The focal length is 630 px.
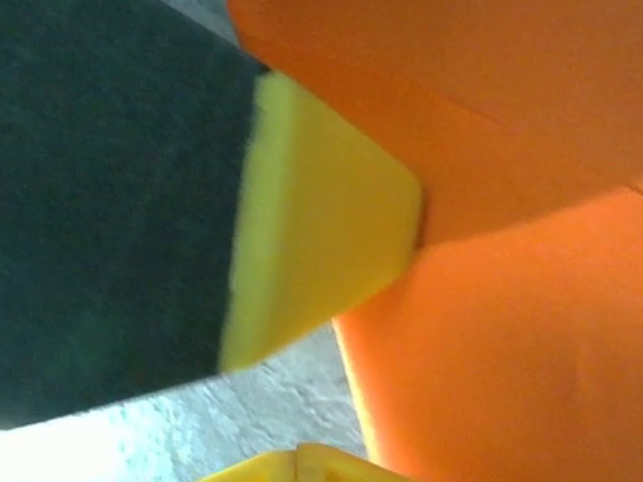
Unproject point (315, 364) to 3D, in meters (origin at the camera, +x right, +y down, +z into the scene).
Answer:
(-0.001, 0.023, 0.118)

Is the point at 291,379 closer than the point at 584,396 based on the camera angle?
No

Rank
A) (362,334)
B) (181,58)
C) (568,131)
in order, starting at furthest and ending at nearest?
1. (362,334)
2. (568,131)
3. (181,58)

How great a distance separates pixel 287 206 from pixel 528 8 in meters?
0.045

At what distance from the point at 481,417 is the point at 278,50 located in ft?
0.233

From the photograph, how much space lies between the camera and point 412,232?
0.319ft

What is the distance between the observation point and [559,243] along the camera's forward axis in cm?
8.8

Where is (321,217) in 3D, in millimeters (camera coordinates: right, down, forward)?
(0, -3, 76)

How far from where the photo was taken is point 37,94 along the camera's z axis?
62mm

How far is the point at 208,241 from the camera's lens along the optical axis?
0.225ft

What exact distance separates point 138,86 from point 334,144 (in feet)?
0.079

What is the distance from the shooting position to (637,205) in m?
0.081

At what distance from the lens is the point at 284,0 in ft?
0.359

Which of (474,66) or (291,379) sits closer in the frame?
(474,66)

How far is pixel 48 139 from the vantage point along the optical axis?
63 mm

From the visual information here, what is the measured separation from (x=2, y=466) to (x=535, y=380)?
0.193 metres

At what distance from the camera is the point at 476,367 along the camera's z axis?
0.097 meters

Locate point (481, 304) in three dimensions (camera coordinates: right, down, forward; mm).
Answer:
(24, 10, 95)

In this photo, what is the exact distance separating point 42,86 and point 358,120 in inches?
2.15

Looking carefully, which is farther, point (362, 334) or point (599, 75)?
point (362, 334)

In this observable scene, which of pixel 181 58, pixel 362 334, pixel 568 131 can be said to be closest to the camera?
pixel 181 58

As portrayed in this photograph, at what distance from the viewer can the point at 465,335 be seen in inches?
3.82
